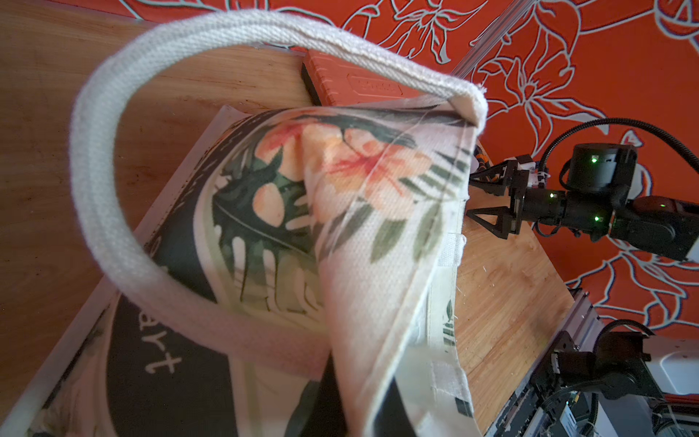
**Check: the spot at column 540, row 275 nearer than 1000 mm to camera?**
yes

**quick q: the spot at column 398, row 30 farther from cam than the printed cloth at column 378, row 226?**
yes

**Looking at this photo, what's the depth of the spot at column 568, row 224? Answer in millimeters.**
approx. 410 mm

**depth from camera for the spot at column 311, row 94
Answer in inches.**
approx. 18.5 in

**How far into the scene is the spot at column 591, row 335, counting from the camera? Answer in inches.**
approx. 23.9 in

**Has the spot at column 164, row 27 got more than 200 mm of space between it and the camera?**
no

